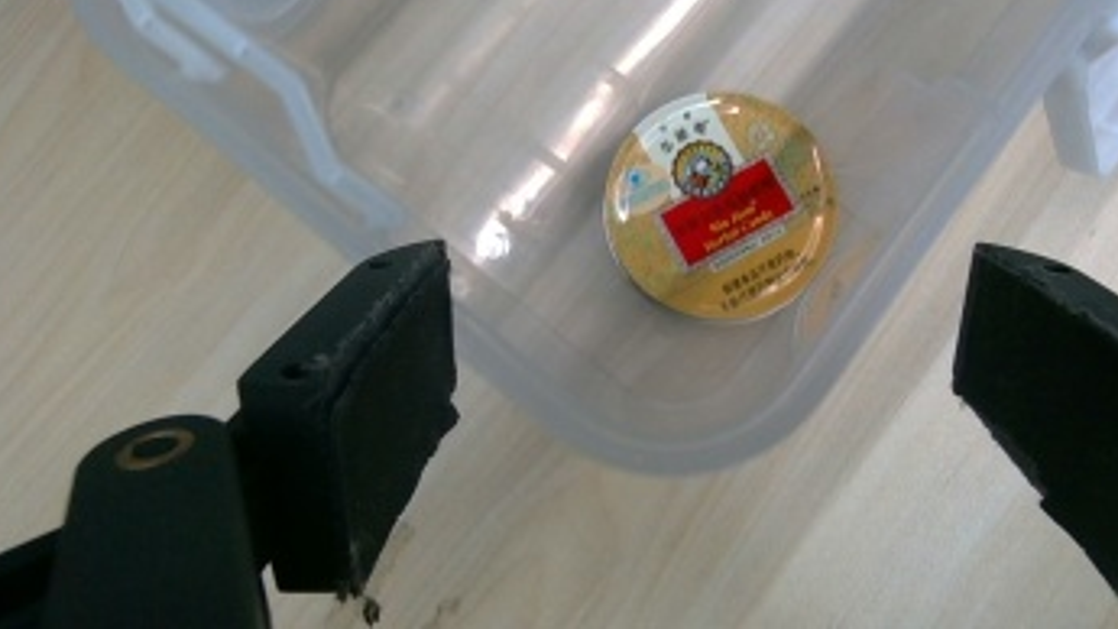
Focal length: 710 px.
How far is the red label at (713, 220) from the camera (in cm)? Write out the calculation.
Actual span ≈ 3.6 cm
Edges: (673, 242), (778, 186)
Span in pixels = √((778 − 673)² + (242 − 186)²) = 119 px
Distance = focal length × actual span ÷ span in pixels = 710 × 3.6 ÷ 119 = 21.5 cm
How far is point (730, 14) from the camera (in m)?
0.25
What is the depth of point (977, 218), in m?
0.23
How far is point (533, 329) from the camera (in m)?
0.23
